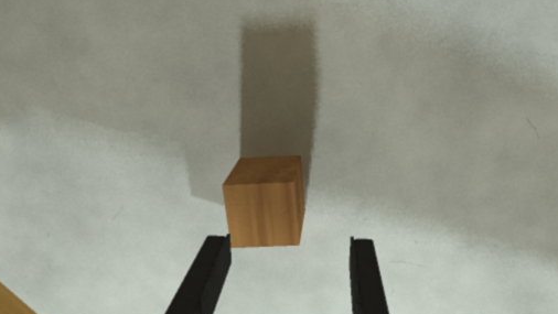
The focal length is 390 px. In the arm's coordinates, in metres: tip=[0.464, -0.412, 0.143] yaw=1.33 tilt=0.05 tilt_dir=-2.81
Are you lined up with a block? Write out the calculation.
Block: at (265, 202)
Spot straight below the gripper: (306, 169)
Offset right in the picture: about -0.014 m
Offset up in the picture: about -0.002 m
Picture right, in the arm's axes = (cos(yaw), sin(yaw)) = (cos(1.33), sin(1.33)) = (0.238, 0.971)
Picture up, in the arm's axes = (-sin(yaw), cos(yaw)) = (-0.971, 0.238)
Move = offset right * picture right + offset up * picture up = -0.014 * (0.238, 0.971) + (-0.002) * (-0.971, 0.238) = (-0.001, -0.014) m
Target = tip + move = (0.464, -0.412) + (-0.001, -0.014) = (0.463, -0.426) m
Distance to move = sqrt((-0.001)^2 + (-0.014)^2) = 0.014 m
Lined up (within 0.02 m)? 0.014 < 0.02, so yes
